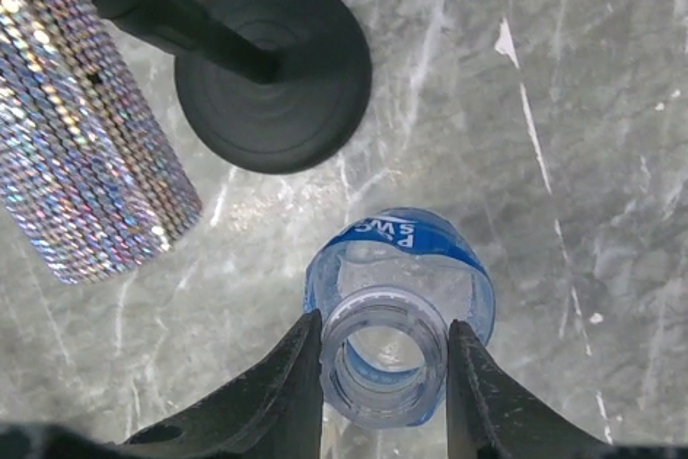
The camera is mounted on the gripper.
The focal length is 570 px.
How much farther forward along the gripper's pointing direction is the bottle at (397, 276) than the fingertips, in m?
0.017 m

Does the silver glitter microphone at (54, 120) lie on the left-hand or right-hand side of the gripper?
left

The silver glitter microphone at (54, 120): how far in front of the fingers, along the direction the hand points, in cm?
1.3 cm

